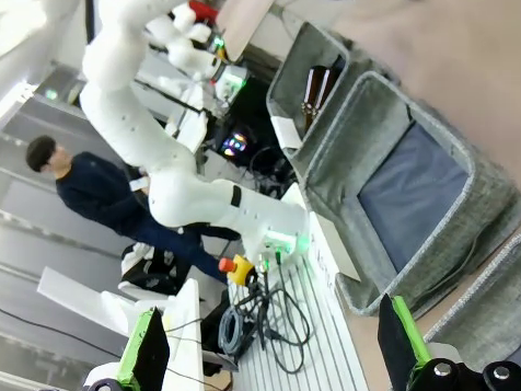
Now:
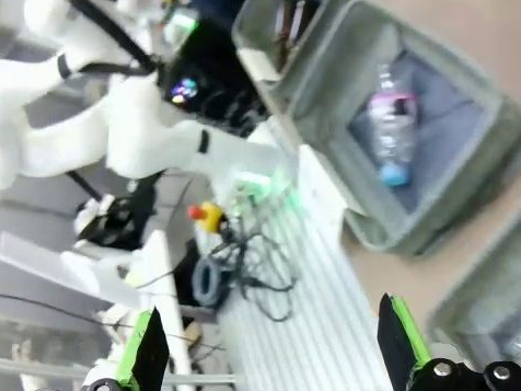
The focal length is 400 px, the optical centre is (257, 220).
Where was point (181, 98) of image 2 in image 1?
[230, 151]
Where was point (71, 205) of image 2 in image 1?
[119, 247]
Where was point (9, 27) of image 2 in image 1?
[69, 67]
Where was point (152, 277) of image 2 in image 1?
[182, 322]
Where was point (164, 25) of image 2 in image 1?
[215, 81]
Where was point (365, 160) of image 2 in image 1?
[369, 228]
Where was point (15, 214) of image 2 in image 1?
[63, 249]
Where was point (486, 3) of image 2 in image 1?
[488, 75]
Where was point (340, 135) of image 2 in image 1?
[351, 203]
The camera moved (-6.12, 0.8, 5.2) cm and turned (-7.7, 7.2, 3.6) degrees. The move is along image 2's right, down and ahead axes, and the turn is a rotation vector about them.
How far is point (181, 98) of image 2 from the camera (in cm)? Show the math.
Same point in image 1: (230, 151)
Lens distortion: too large to triangulate
Depth ≈ 240.8 cm
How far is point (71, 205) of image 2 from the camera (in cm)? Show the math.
Same point in image 1: (119, 247)
Lens distortion: too large to triangulate
Depth ≈ 397.1 cm
